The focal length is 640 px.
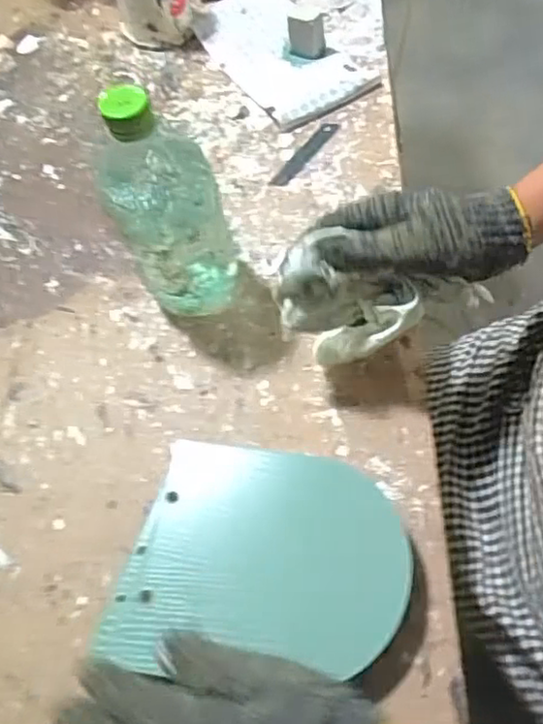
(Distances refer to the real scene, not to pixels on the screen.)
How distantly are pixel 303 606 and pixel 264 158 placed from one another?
424 millimetres

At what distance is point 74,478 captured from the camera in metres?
0.52

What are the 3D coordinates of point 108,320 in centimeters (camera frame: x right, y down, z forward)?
(-13.7, -3.8, 58.2)

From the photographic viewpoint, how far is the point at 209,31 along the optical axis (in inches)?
28.62

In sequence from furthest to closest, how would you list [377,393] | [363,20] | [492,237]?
1. [363,20]
2. [377,393]
3. [492,237]

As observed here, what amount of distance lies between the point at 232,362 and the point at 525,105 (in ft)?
5.59

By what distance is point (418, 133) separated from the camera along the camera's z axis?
1.70 meters

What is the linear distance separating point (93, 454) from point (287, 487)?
0.528 feet

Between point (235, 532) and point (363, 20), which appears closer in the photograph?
point (235, 532)

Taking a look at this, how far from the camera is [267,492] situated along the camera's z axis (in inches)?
18.46

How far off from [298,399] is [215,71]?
1.350ft

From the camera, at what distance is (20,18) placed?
31.30 inches

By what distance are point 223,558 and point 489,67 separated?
2077 millimetres

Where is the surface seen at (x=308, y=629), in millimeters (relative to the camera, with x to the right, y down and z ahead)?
(27, 171, 426)

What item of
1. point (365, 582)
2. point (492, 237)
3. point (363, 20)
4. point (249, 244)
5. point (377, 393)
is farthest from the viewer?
point (363, 20)

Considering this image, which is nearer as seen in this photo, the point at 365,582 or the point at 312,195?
the point at 365,582

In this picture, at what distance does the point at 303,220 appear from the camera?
60.1 centimetres

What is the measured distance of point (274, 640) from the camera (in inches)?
16.63

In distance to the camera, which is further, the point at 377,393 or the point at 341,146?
the point at 341,146

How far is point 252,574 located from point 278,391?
0.15 metres

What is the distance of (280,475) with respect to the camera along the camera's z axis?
1.549 feet

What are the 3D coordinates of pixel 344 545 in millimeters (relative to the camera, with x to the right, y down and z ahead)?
(54, 128, 458)

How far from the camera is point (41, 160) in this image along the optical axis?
679 mm
